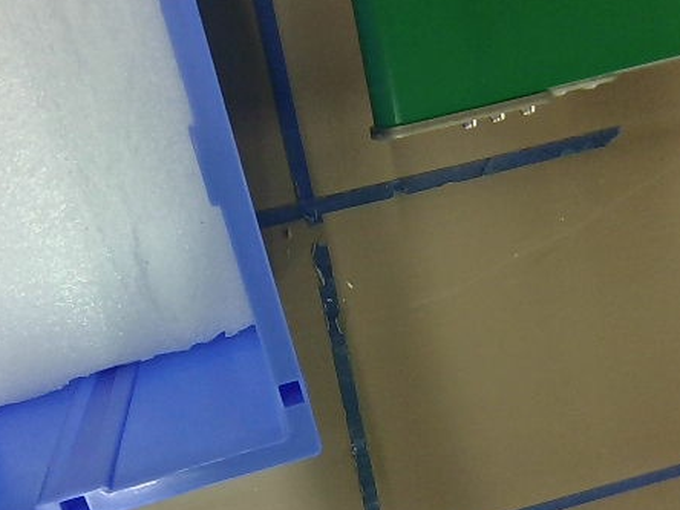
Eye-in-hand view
Operator: I'd like the distance from the camera to the point at 134,467.
Options: 19.5 in | 11.2 in | 59.1 in | 33.9 in
Robot: 11.2 in
Operator: The point at 127,483 is how far from the point at 134,467?
Options: 0.4 in | 0.8 in
Robot: 0.4 in
Operator: Depth difference? the point at 380,311 vs. the point at 129,305.
Options: 3.4 in | 2.4 in | 4.7 in | 1.7 in
Robot: 2.4 in
Operator: Need depth of the point at 258,190 from the camera.
Options: 15.3 in | 24.4 in
Robot: 15.3 in
Operator: distance from camera to the point at 241,132?
Options: 14.9 in | 29.1 in
Robot: 14.9 in
Operator: need distance the point at 380,311 to the point at 258,190
Options: 4.0 in | 2.5 in
Robot: 4.0 in
Operator: The point at 228,398 — depth?
Options: 25.4 in | 8.9 in | 17.9 in | 12.6 in
Robot: 12.6 in
Operator: does the point at 127,483 exceed 20 in in distance from the camera
Options: No | Yes
Robot: No
